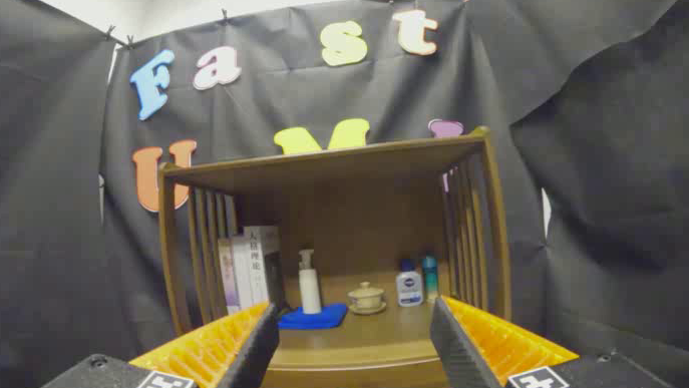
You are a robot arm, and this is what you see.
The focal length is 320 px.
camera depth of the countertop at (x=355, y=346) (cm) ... 53
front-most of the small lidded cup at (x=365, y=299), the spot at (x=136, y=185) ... small lidded cup at (x=365, y=299)
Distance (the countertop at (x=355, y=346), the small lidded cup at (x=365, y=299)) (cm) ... 19
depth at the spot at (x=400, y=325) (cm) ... 61
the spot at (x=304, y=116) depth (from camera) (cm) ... 121
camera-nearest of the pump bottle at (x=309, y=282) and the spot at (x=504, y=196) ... pump bottle at (x=309, y=282)
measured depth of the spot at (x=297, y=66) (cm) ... 126
